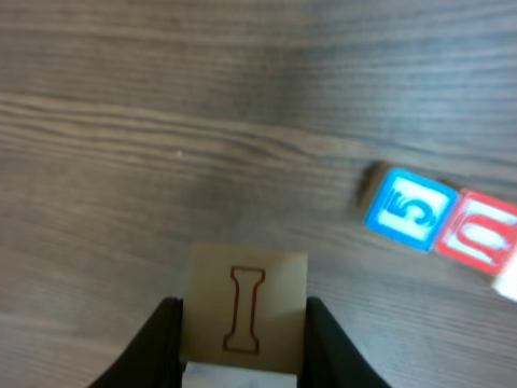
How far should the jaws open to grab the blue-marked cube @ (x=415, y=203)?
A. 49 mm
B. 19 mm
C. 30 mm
C
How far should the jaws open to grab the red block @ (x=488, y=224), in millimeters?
27 mm
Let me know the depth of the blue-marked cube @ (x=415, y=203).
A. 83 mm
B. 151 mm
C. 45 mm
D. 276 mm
B
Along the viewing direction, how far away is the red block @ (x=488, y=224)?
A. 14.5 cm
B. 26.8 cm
A
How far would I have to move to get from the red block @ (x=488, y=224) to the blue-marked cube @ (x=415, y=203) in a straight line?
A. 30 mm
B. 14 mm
A
